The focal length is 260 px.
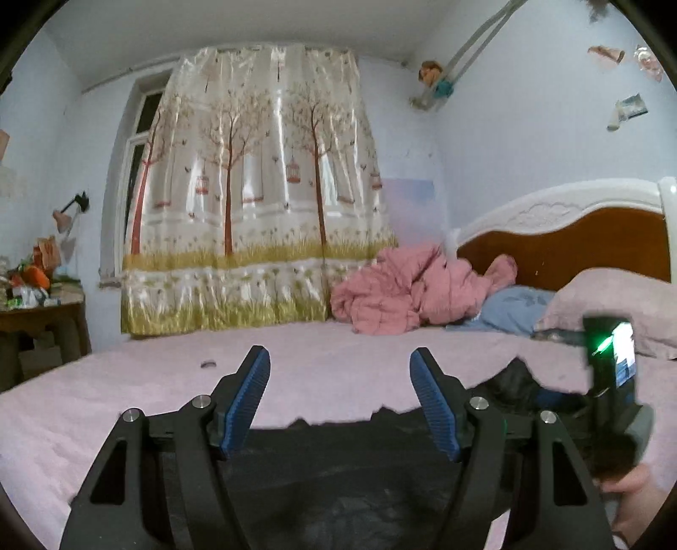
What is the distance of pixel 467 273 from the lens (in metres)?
0.964

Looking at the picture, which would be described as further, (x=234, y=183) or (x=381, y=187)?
(x=381, y=187)

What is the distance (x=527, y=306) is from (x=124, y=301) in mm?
1735

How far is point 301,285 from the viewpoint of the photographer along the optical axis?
4.211 feet

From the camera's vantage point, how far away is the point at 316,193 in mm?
1343

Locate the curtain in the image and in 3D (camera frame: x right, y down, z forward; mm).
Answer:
[258,191], at (-407, -472, 1258)

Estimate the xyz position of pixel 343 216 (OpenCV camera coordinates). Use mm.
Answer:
(38, -355, 1389)

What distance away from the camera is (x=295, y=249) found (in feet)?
4.134

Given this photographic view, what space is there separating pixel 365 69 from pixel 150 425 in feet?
7.416

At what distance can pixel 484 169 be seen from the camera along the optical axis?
1224mm

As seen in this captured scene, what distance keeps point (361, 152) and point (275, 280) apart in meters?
0.911

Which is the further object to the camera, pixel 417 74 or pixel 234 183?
pixel 417 74

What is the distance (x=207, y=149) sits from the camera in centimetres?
122.0

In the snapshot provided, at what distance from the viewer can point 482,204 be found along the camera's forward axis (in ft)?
4.224

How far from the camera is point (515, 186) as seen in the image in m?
1.030

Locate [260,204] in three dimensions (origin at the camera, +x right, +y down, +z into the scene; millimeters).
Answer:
(-392, -395, 1255)

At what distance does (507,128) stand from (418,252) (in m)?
0.889
